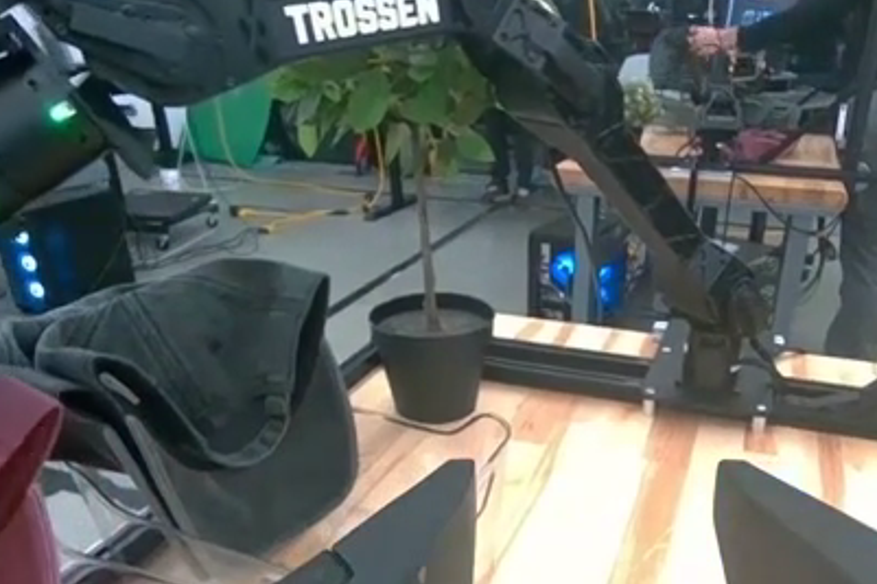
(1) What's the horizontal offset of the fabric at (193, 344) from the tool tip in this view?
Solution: 24.2 cm left, roughly.
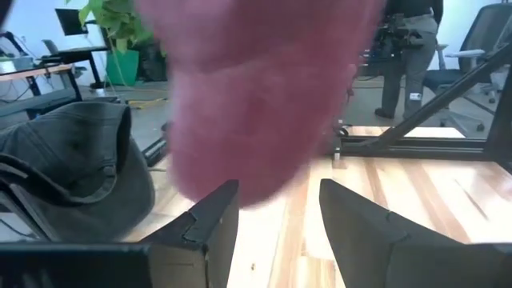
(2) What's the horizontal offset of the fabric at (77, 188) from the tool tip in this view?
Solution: 25.9 cm left, roughly.
